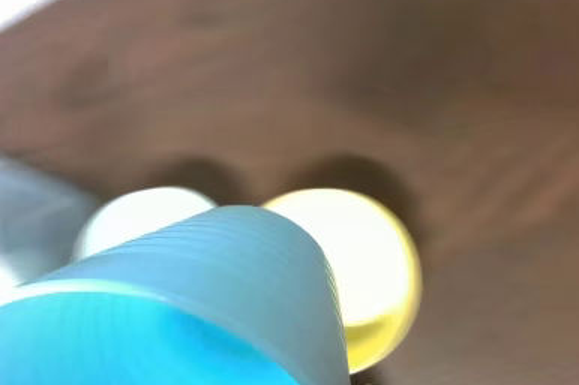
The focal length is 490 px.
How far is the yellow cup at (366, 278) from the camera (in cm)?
35.2
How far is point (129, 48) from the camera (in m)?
0.422
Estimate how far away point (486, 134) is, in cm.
33.8
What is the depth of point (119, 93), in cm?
42.1
